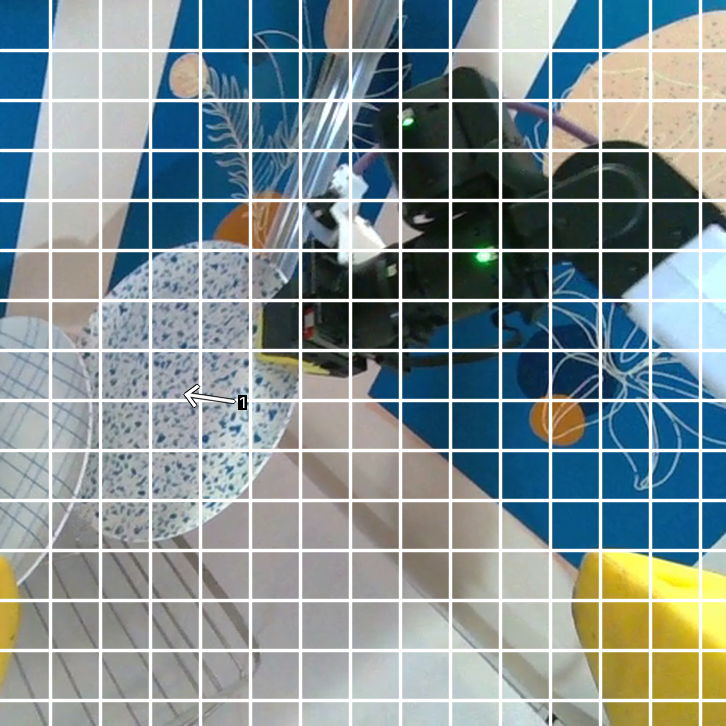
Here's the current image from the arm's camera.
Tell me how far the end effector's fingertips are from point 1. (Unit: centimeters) ~38.4 cm
